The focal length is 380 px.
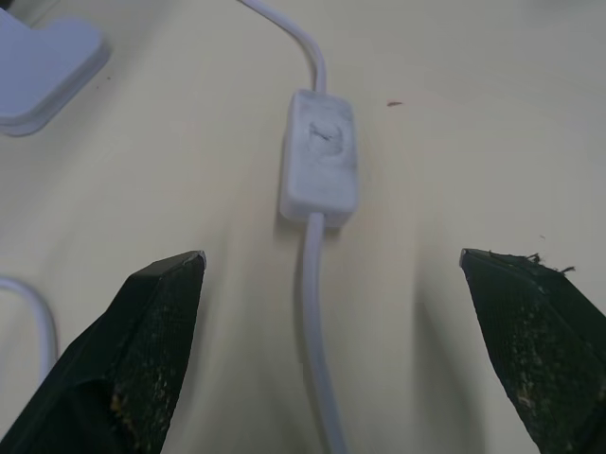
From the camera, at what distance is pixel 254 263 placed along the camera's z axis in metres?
0.126

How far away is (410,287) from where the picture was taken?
12.7 centimetres

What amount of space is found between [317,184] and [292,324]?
0.044 metres

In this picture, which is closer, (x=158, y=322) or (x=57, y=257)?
(x=158, y=322)

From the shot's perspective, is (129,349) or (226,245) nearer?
(129,349)

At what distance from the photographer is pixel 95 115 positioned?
0.155m

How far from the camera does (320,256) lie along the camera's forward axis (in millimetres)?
118

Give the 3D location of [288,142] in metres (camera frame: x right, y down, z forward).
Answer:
(-0.005, -0.029, 0.124)

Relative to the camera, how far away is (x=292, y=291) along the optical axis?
12.2cm

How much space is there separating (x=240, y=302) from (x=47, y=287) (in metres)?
0.060

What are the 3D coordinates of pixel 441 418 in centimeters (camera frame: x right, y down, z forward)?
(4.0, 5.5, 10.6)

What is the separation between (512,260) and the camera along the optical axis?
85 mm

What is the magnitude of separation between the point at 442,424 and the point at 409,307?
0.115 ft

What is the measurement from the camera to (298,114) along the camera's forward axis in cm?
12.8

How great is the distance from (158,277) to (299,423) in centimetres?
5.9

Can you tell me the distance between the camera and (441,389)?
110mm

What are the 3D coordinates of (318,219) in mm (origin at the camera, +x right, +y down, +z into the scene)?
(5, -3, 115)

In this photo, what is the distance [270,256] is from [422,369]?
0.060 metres

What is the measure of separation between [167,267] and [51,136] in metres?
0.108

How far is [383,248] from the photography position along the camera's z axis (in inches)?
5.28

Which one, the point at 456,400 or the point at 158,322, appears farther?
the point at 456,400
